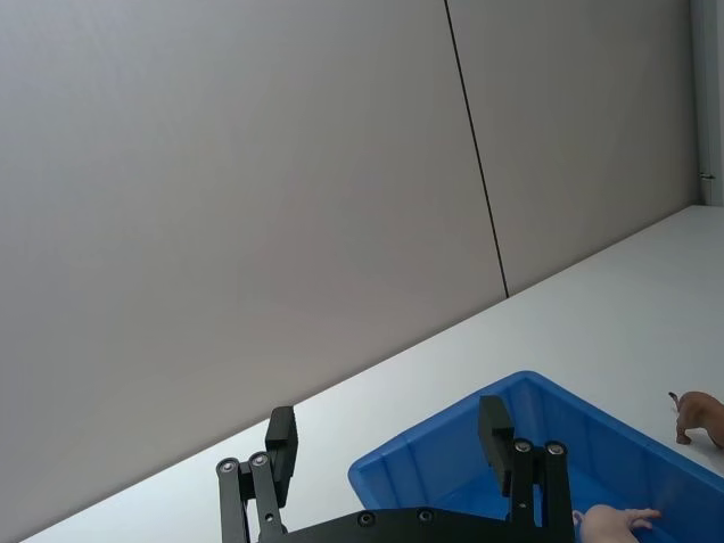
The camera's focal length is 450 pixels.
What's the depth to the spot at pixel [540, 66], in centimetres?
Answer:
~62.0 centimetres
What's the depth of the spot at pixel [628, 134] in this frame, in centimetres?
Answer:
~71.2 centimetres
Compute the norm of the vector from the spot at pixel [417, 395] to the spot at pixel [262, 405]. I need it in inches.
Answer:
~7.6 inches
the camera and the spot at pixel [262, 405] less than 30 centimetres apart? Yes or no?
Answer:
no
